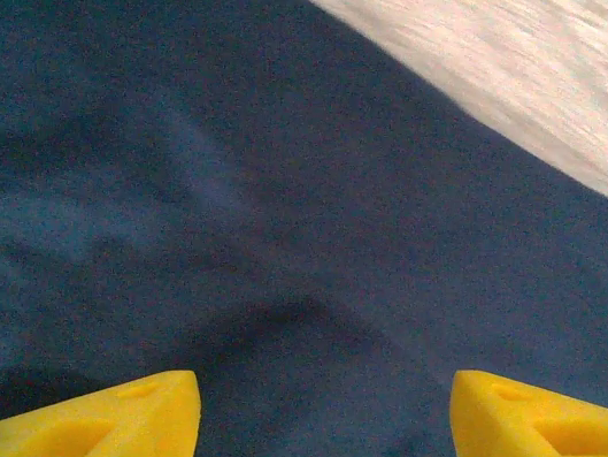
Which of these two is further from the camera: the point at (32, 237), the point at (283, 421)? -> point at (283, 421)
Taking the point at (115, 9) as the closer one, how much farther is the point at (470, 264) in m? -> 0.053
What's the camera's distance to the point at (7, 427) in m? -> 0.069
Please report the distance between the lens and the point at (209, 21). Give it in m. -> 0.137
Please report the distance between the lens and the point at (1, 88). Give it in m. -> 0.131
